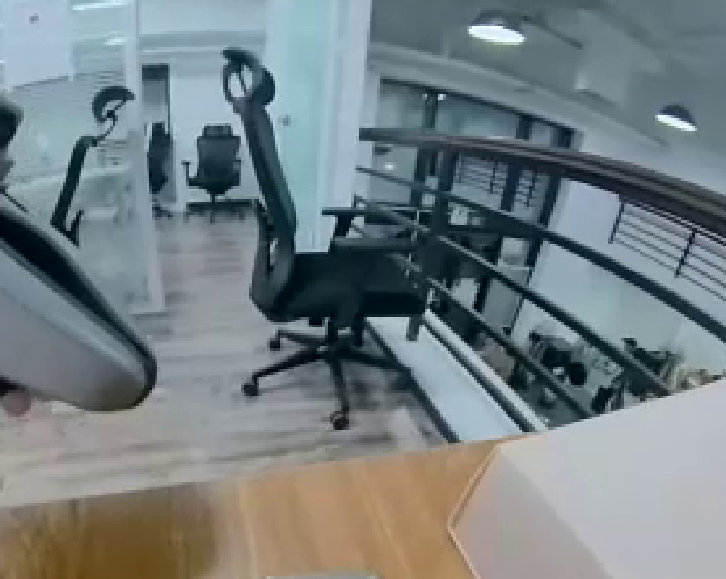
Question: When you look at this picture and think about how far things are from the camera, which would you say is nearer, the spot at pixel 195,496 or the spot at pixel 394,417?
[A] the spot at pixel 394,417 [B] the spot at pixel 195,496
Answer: B

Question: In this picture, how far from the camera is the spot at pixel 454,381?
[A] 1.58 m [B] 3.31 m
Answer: A

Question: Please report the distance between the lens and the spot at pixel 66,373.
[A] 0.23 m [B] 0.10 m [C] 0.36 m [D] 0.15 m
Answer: B

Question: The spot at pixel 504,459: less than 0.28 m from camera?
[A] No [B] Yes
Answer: B

